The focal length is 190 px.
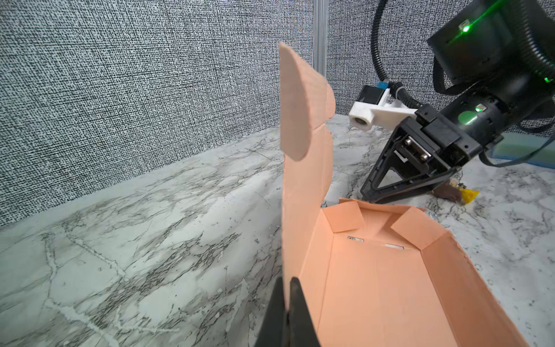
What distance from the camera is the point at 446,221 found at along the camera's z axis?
26.1 cm

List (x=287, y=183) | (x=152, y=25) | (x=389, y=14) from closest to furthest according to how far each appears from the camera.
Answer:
(x=287, y=183) → (x=152, y=25) → (x=389, y=14)

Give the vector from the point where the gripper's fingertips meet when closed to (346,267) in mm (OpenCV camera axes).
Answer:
(69, 44, 122)

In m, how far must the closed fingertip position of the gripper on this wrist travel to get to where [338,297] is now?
0.124

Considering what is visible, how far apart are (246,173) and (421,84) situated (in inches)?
21.79

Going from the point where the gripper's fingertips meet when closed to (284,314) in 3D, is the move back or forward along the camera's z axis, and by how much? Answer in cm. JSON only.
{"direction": "back", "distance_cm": 2.4}

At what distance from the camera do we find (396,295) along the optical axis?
18.7 cm

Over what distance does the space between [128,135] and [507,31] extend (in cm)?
61.8

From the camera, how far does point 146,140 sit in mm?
469

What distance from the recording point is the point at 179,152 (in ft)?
1.720

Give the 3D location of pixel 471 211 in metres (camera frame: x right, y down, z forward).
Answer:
(0.263, 0.045, 0.272)

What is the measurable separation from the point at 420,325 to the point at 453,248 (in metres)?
0.076

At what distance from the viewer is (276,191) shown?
1.139 ft

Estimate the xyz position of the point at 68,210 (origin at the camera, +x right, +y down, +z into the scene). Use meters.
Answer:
(-0.393, 0.058, 0.354)

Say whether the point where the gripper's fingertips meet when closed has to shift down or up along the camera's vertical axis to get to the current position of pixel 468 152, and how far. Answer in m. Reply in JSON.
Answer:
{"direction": "up", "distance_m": 0.072}

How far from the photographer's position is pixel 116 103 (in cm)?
41.6

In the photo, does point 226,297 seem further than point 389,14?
No

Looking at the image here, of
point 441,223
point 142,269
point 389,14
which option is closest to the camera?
point 142,269

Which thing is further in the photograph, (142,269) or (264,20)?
(264,20)

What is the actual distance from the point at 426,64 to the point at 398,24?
13.2cm

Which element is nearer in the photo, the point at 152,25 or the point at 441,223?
the point at 441,223

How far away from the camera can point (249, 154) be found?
49.0 centimetres

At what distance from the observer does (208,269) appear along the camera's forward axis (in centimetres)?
22.9

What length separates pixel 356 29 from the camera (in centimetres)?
63.1

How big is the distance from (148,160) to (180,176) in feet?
0.432

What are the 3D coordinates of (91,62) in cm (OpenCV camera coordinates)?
(-37.1, -20.5, 37.3)

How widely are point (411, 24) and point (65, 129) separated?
842 millimetres
